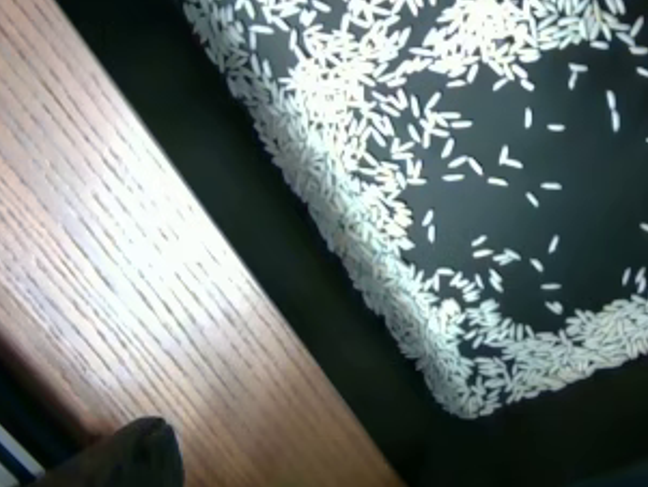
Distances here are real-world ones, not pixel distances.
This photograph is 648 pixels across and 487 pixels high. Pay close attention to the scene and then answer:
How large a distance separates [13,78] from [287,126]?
9.1 centimetres

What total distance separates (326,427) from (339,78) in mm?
144

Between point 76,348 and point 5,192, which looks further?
point 76,348

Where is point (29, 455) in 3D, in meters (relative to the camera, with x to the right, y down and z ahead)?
(-0.110, 0.080, 0.298)

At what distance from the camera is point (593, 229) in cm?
22.1

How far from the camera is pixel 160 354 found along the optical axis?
0.288 metres

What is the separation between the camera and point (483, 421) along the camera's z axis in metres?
0.261

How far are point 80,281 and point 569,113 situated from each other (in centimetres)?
18.6

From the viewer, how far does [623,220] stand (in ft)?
0.712

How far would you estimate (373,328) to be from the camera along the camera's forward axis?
9.88 inches

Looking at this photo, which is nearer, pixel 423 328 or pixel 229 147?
pixel 229 147

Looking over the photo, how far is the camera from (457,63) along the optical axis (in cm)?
20.5

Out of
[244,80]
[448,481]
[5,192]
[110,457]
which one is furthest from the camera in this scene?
[5,192]

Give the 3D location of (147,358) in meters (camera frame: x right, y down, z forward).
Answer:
(-0.065, 0.044, 0.290)

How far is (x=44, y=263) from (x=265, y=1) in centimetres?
13.3

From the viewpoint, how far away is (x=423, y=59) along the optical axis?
207mm

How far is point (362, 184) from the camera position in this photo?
230mm

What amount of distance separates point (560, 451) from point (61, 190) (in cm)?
19.5

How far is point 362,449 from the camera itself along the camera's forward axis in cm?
29.1

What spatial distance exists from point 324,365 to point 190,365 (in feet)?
0.249

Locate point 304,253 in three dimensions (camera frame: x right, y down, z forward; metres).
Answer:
(-0.005, 0.003, 0.239)

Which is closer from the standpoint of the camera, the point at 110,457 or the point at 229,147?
the point at 110,457

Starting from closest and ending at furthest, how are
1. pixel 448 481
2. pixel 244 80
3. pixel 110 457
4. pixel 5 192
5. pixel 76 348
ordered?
pixel 110 457 → pixel 244 80 → pixel 448 481 → pixel 5 192 → pixel 76 348
